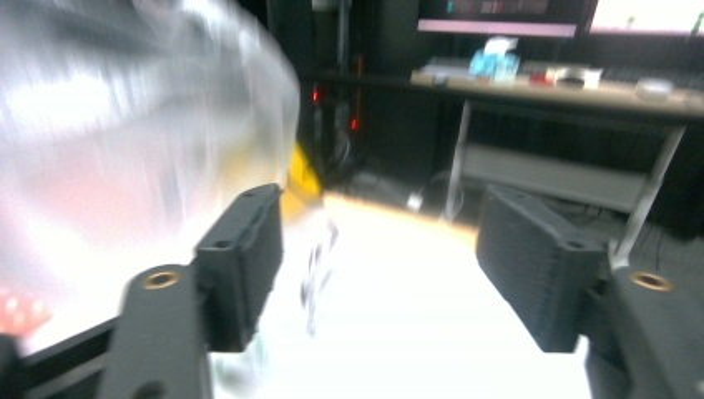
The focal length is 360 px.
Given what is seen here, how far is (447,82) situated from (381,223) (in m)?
0.816

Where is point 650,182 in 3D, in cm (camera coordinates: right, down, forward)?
(117.7, -6.7, 141.2)

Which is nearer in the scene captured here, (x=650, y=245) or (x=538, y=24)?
(x=538, y=24)

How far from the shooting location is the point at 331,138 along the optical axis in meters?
2.146

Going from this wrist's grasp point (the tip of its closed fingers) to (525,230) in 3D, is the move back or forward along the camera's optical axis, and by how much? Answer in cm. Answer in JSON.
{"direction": "back", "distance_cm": 3.1}

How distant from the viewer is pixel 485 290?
409 millimetres

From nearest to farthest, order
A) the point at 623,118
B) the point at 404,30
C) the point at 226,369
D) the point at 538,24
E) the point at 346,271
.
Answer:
the point at 226,369
the point at 346,271
the point at 623,118
the point at 538,24
the point at 404,30

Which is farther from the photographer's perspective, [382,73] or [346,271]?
[382,73]

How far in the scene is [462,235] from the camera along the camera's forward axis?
51.6 cm

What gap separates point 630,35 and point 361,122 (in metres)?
1.314

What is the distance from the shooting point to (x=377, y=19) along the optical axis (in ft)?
6.732

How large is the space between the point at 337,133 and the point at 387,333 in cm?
189.6

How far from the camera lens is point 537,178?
164.6cm

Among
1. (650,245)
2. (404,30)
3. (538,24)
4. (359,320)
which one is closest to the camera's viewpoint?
(359,320)

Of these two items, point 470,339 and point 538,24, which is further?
point 538,24

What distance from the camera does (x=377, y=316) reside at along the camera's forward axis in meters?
0.369

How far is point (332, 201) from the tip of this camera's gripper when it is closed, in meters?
0.477

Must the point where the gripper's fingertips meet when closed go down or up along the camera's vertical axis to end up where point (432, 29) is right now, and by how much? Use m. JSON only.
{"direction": "up", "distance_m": 0.768}

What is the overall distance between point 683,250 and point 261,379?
203.1 centimetres

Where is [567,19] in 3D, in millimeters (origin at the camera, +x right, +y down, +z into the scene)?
(810, -676, 1345)

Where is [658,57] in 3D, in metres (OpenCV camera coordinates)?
(1.087, -0.502, 1.270)

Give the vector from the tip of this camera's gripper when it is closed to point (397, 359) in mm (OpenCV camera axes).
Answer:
(33, 139, 214)

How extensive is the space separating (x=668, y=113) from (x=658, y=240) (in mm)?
1068

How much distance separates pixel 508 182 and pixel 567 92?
0.685 metres

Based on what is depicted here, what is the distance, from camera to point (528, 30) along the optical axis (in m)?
1.421

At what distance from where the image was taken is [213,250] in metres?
0.069

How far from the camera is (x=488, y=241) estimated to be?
3.83 inches
